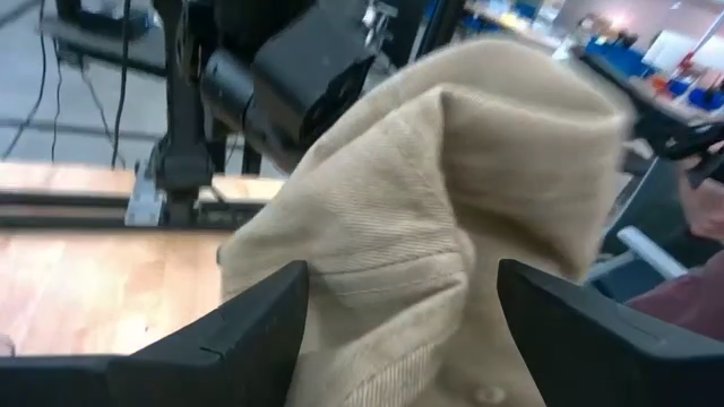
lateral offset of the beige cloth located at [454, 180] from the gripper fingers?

18 mm right to line up with the beige cloth.

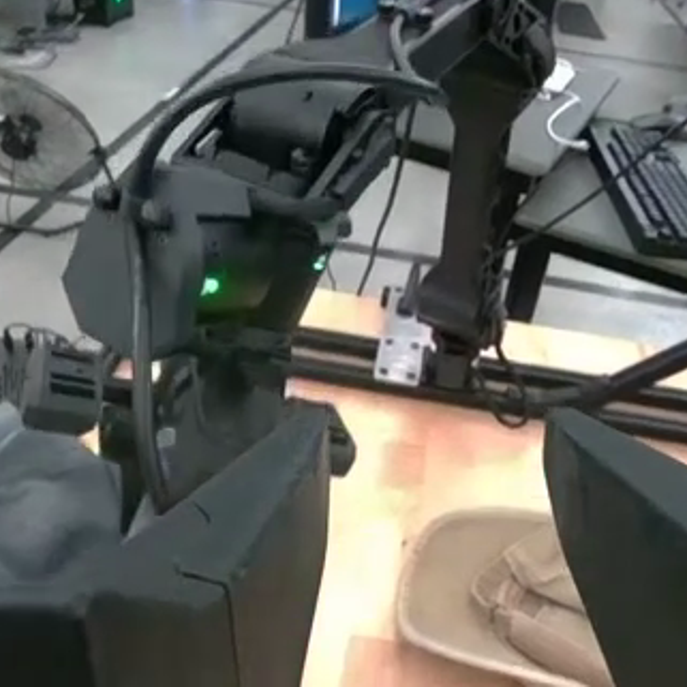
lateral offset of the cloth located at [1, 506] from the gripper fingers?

229 mm left to line up with the cloth located at [1, 506].

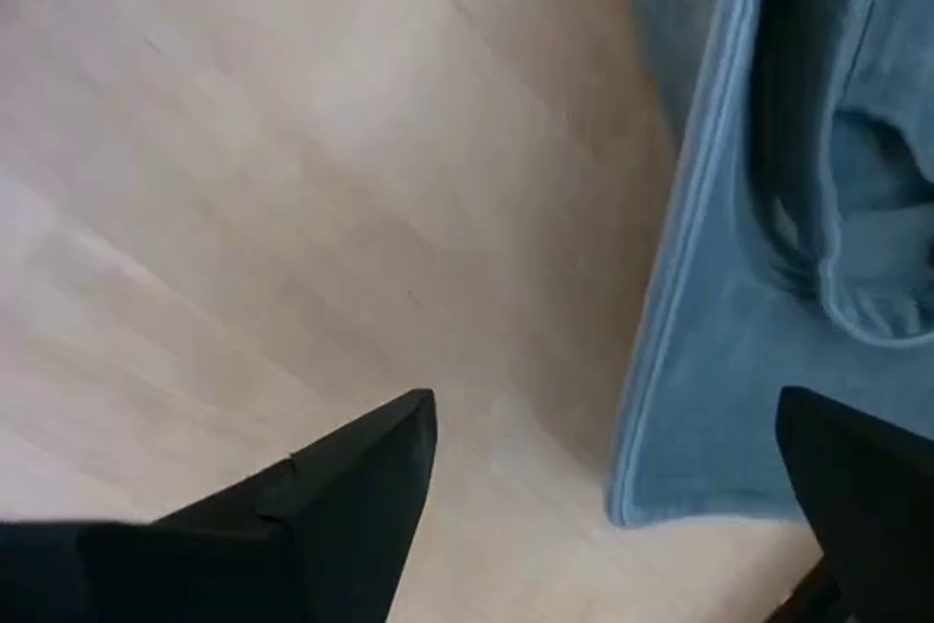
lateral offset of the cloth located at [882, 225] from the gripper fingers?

87 mm right to line up with the cloth located at [882, 225].

